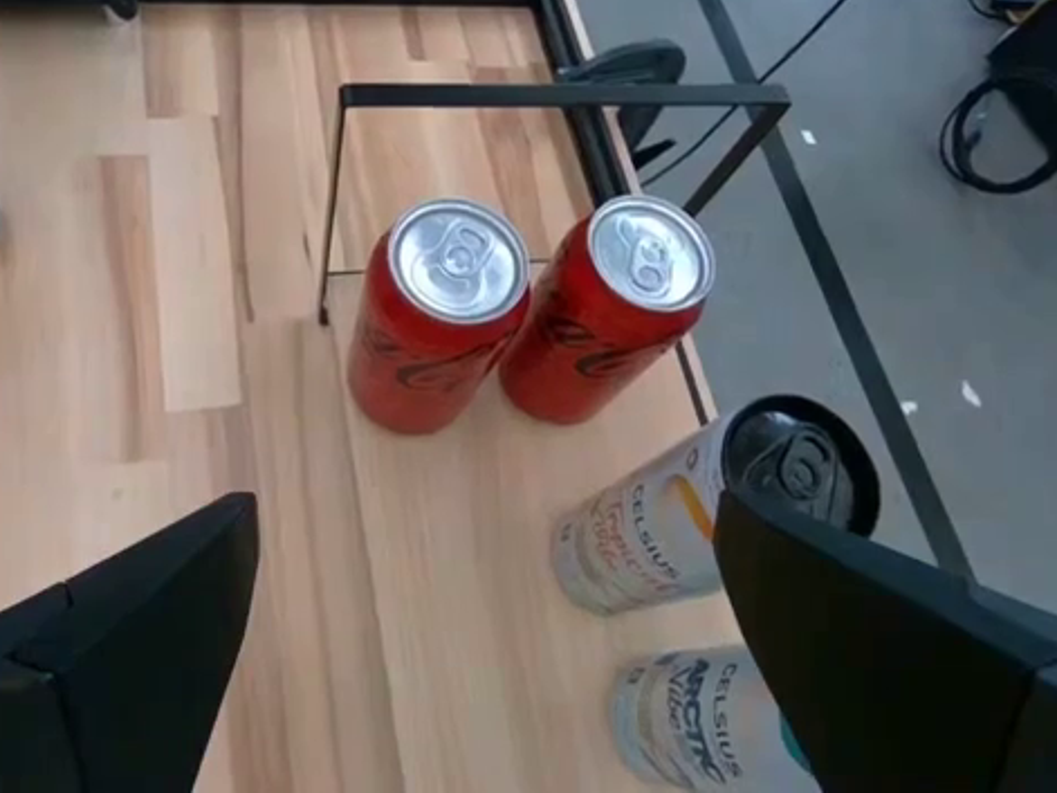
If someone slid the red can near column 624, row 284 over to the black-topped can near column 779, row 452, would it travel up or down in the frame?
down

Considering only width, is the red can near column 624, row 284 narrow enough to pass between fingers opened to 2.9 centimetres? (yes/no)
no

